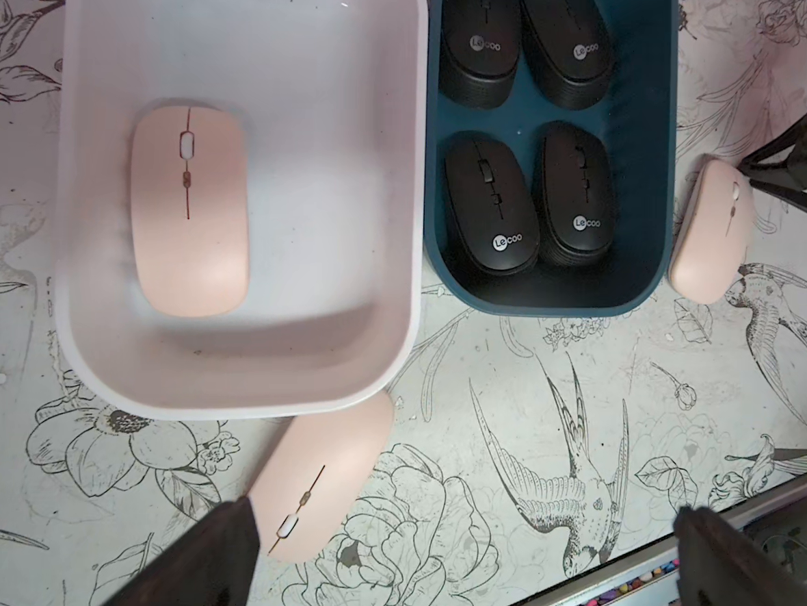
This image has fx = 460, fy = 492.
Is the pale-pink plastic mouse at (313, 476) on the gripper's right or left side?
left

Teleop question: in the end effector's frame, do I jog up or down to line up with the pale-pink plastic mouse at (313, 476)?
down

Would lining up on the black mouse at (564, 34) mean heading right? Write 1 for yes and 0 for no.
1

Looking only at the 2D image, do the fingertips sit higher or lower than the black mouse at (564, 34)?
lower

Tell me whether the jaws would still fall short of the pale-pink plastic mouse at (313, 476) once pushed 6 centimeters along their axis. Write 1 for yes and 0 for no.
1

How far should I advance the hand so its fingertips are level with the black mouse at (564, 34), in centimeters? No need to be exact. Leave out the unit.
29

